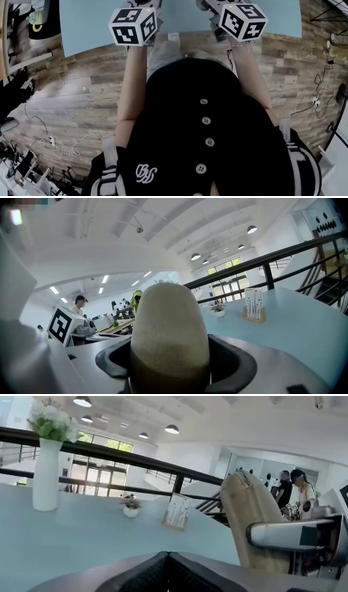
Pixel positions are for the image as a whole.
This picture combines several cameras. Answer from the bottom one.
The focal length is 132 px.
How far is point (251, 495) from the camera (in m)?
0.14
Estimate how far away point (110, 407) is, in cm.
497.4
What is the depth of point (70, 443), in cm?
59.4
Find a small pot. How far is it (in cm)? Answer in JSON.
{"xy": [131, 512], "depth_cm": 50.9}
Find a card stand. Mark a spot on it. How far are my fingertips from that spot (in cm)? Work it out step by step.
Where the fingertips would meet: at (177, 546), depth ≈ 11.0 cm
Card stand: at (176, 512), depth ≈ 55.5 cm
Forward = object depth - fingertip depth = 55.5 - 11.0 = 44.5 cm
Right of the fingertips ≈ 2.5 cm
Down from the fingertips ≈ 5.8 cm
Total distance = √(forward² + right² + down²) = √(44.5² + 2.5² + 5.8²) = 44.9 cm
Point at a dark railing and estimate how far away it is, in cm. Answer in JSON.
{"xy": [106, 452], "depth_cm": 70.9}
